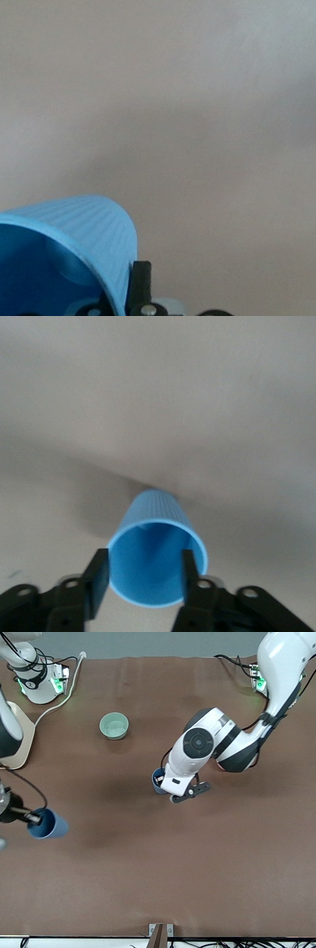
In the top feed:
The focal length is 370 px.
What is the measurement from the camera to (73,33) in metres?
0.42

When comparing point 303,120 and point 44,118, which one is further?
point 44,118

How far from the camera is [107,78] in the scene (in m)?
0.43

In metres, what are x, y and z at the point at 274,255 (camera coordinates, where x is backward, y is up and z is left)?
(-0.448, -0.116, -0.138)

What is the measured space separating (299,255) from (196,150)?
17.4 cm

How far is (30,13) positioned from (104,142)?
172 millimetres

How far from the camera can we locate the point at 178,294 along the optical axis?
0.47m

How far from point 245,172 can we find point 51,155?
0.23m

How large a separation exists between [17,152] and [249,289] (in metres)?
0.33

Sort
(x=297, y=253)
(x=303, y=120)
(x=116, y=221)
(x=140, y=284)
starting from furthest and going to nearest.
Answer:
(x=297, y=253) → (x=303, y=120) → (x=116, y=221) → (x=140, y=284)

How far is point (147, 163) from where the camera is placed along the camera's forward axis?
1.452 ft

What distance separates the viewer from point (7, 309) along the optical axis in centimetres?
17.8

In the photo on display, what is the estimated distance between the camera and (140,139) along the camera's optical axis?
0.44m

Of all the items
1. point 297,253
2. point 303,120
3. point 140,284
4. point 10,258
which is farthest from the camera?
point 297,253

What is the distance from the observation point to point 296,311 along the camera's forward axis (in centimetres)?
46.0

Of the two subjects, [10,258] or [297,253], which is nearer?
[10,258]

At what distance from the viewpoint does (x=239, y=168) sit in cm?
43.0

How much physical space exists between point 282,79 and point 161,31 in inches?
5.62

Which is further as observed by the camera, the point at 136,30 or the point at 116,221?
the point at 136,30

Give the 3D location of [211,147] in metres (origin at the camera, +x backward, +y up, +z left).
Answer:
(-0.428, 0.013, -0.061)

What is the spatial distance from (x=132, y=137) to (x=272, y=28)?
195mm

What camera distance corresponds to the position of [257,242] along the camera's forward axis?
44.7 cm

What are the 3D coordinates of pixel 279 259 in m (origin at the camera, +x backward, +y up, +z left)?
(-0.448, -0.121, -0.145)
